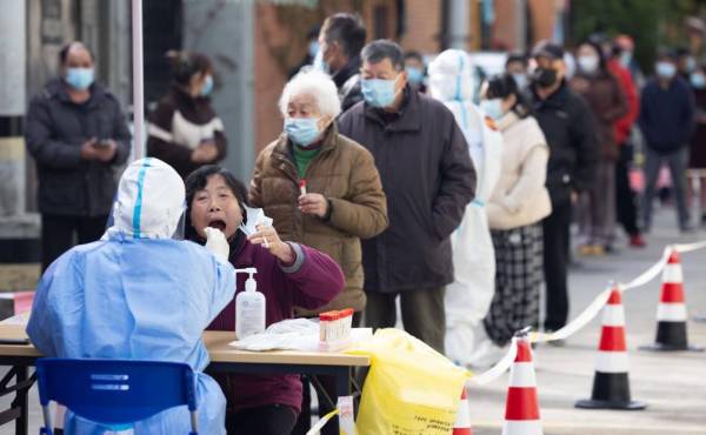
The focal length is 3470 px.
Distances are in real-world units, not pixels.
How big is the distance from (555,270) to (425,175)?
245 inches

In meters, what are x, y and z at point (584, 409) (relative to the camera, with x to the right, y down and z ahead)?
(1.26, 1.05, 18.98)

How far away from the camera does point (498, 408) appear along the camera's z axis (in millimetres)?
18819

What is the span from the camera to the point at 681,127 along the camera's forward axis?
129 feet

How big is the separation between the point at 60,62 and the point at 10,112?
2563mm

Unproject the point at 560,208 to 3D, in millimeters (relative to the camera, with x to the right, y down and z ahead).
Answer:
(1453, -62, 24309)

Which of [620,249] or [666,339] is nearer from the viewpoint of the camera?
[666,339]

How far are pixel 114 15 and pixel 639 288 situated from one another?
5304 mm

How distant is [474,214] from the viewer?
831 inches

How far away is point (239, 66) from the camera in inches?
1478

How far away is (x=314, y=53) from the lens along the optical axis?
93.5ft

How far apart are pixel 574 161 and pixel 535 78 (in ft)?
2.44

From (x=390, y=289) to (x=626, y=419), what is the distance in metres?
1.72

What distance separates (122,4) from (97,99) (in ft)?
23.1

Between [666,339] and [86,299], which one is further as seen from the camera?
[666,339]

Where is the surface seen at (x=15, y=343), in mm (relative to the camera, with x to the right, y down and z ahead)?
(-1195, 448, 12317)

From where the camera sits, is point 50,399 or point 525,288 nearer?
point 50,399

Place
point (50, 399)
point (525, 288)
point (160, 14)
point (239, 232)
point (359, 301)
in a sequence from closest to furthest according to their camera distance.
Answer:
1. point (50, 399)
2. point (239, 232)
3. point (359, 301)
4. point (525, 288)
5. point (160, 14)

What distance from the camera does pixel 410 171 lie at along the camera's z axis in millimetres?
17861

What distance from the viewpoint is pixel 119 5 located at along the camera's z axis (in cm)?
2946

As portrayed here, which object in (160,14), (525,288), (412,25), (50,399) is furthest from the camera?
(412,25)

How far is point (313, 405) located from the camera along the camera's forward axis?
61.2ft

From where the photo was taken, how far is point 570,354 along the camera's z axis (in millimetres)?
23136
